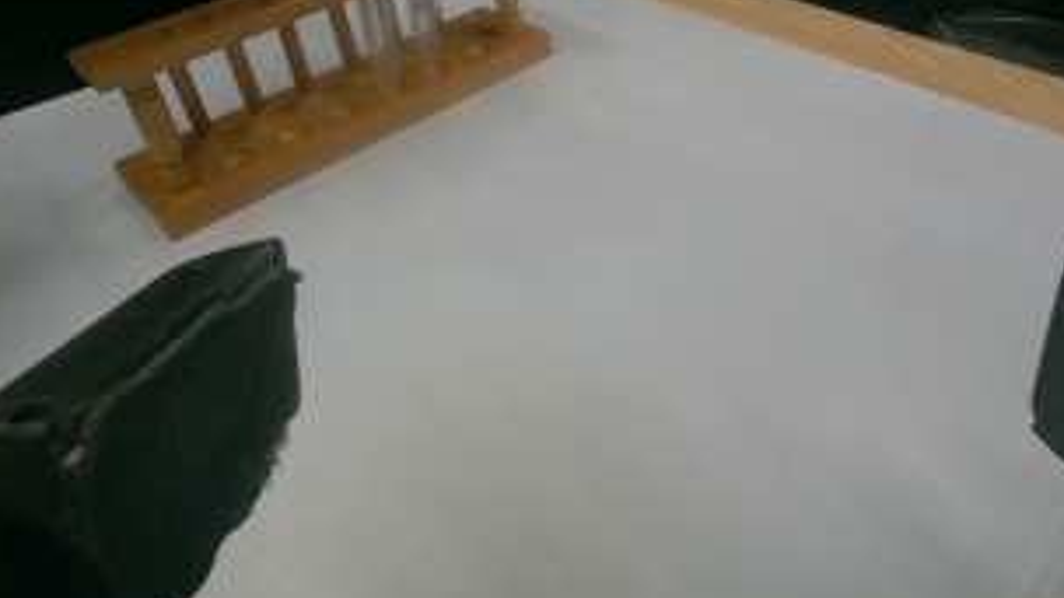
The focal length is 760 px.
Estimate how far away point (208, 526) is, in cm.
7.0
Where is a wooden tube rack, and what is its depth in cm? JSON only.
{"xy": [208, 166], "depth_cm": 36.9}
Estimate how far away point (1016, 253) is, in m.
0.305
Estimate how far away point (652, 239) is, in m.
0.328
